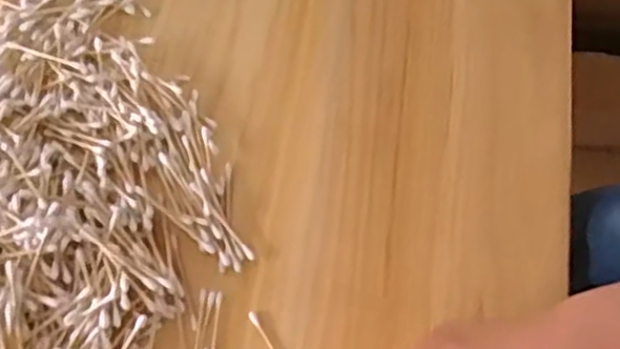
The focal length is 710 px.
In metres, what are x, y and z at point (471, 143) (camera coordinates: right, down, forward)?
(0.116, -0.022, 0.504)

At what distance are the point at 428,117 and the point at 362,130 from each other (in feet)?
0.164

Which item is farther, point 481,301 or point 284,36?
point 284,36

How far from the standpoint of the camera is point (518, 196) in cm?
48.0

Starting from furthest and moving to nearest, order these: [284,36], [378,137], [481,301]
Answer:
[284,36] → [378,137] → [481,301]

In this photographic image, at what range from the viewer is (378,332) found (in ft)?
1.474

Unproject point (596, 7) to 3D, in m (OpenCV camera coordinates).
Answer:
(0.311, -0.181, 0.748)

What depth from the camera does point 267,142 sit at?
0.525m

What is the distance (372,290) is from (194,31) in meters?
0.257

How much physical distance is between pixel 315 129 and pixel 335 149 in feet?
0.078

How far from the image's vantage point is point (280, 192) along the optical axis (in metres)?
0.505

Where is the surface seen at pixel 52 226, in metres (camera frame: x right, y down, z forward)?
(-0.162, 0.033, 0.470)

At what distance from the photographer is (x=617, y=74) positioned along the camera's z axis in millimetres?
691

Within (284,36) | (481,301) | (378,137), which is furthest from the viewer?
(284,36)

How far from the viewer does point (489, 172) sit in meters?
0.492

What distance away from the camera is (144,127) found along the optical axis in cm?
52.6

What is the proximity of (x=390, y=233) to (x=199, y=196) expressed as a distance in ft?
0.442

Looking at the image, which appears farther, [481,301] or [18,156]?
[18,156]

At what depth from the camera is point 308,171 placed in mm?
510

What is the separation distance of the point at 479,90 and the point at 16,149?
0.337 metres

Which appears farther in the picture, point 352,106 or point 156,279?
point 352,106

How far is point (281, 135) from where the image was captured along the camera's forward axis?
52.6cm

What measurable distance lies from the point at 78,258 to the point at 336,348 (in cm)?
17.8
